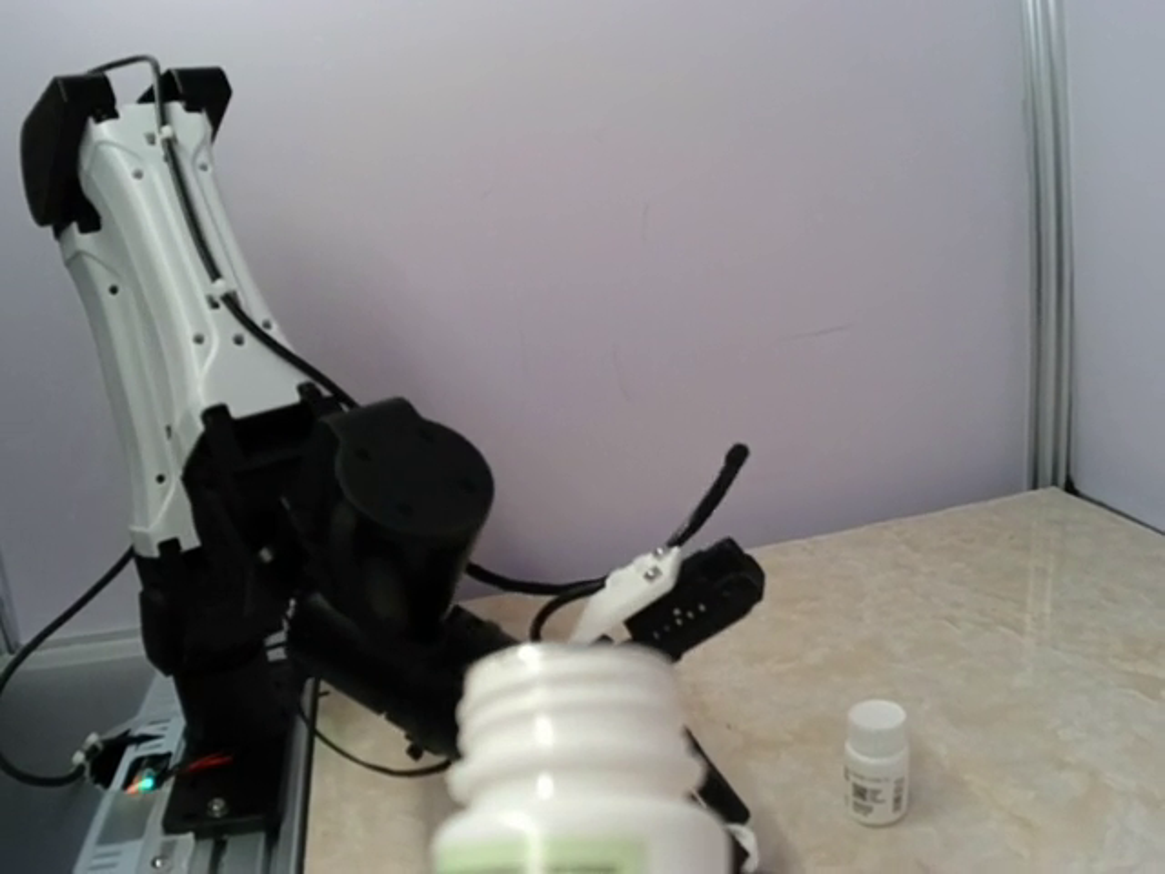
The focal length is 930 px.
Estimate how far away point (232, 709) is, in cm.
54.5
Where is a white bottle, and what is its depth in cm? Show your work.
Position in the image: (876, 745)
Opposite edges: (845, 762), (907, 762)
Apparent size = 907 - 845 = 62 px
Real size ≈ 3.1 cm
Distance from the camera = focal length × real size / apparent size = 930 × 3.1 / 62 = 46.5 cm
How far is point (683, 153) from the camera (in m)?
0.766
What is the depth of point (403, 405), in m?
0.340
